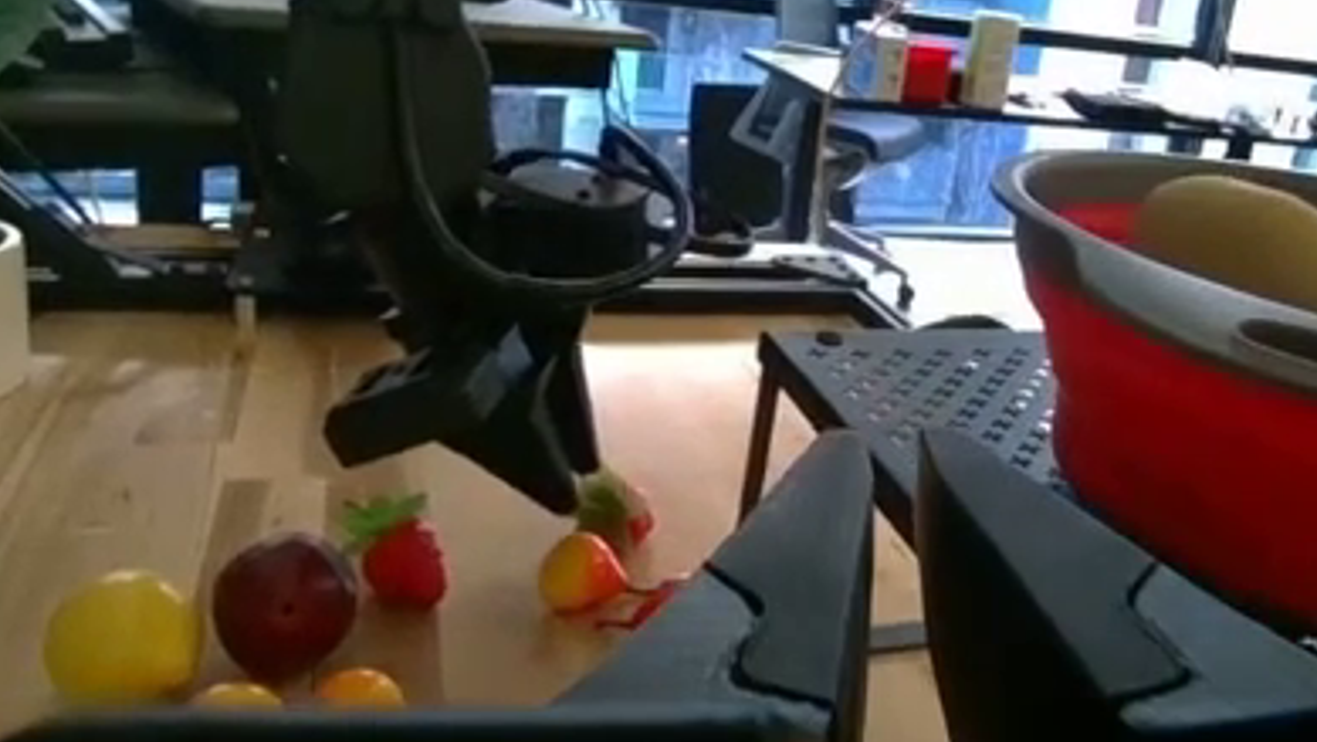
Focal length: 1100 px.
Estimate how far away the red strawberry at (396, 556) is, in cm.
44.2
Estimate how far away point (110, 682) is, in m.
0.339
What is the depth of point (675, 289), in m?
0.805
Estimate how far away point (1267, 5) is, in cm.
404.4
